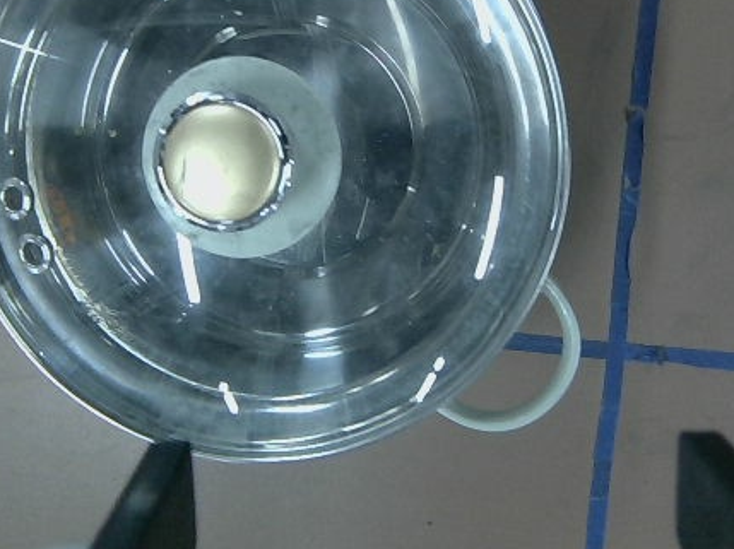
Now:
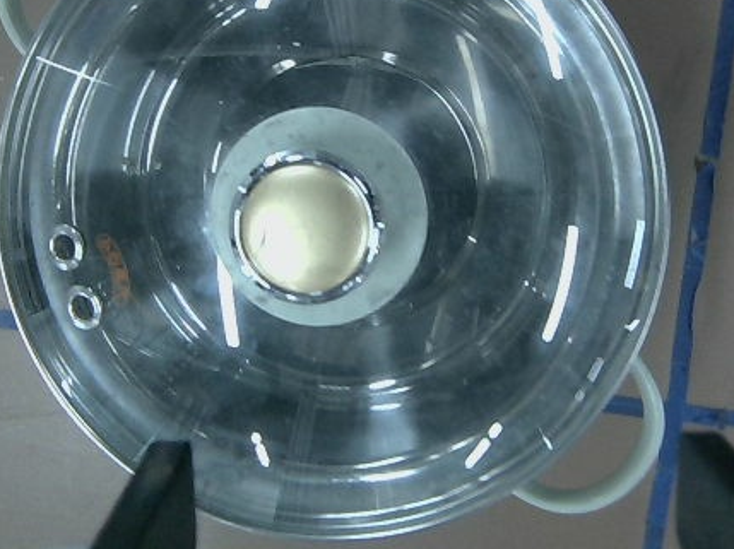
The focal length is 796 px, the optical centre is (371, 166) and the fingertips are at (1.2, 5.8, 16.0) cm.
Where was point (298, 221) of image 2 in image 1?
[215, 156]
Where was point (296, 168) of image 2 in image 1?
[213, 108]
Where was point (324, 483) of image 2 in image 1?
[274, 412]
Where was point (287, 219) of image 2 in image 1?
[204, 154]
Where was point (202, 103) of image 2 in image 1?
[151, 72]
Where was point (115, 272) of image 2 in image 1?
[61, 219]
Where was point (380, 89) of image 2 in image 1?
[318, 52]
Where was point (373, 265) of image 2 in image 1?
[290, 197]
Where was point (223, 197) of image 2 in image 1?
[150, 140]
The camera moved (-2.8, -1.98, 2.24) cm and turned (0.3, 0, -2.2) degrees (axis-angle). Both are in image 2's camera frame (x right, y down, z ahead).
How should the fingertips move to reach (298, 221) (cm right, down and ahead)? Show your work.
Match in image 1: (215, 156)
Lens distortion: small
Without the rotation = (215, 156) rotated by (-0.3, 0, 2.2) degrees = (215, 154)
Shift in x = 215 - 298 = -83 px
Pixels from centre = 215 - 371 = -156 px
Depth = (focal length × move right - pixels from centre × move ahead) / shift = (796 × (-2.8) - (-156) × 2.24) / (-83) = (-2228.8 - (-349.44)) / (-83) = -1879.36 / (-83) = 22.6 cm
Right of the camera = (x - centre x) × depth / focal length = (298 - 371) × 22.6 / 796 = -2.1 cm
Down from the camera = (y - centre y) × depth / focal length = (221 - 166) × 22.6 / 796 = 1.6 cm
Offset = (right, down, depth) - fingertips = (-2.1, 1.6, 22.6) - (1.2, 5.8, 16.0) = (-3.3, -4.2, 6.6) cm
Would closing now pinch that exact spot? no
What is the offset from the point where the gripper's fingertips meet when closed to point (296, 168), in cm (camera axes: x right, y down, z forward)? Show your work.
Match in image 1: (213, 108)
Lens distortion: small
Without the rotation = (213, 108) rotated by (-0.3, 0, 2.2) degrees = (215, 106)
Shift in x = 215 - 296 = -81 px
Pixels from centre = 215 - 371 = -156 px
Depth = (focal length × move right - pixels from centre × move ahead) / shift = (796 × (-2.8) - (-156) × 2.24) / (-81) = (-2228.8 - (-349.44)) / (-81) = -1879.36 / (-81) = 23.2 cm
Right of the camera = (x - centre x) × depth / focal length = (296 - 371) × 23.2 / 796 = -2.2 cm
Down from the camera = (y - centre y) × depth / focal length = (168 - 166) × 23.2 / 796 = 0.1 cm
Offset = (right, down, depth) - fingertips = (-2.2, 0.1, 23.2) - (1.2, 5.8, 16.0) = (-3.4, -5.7, 7.2) cm
Would closing now pinch that exact spot? no
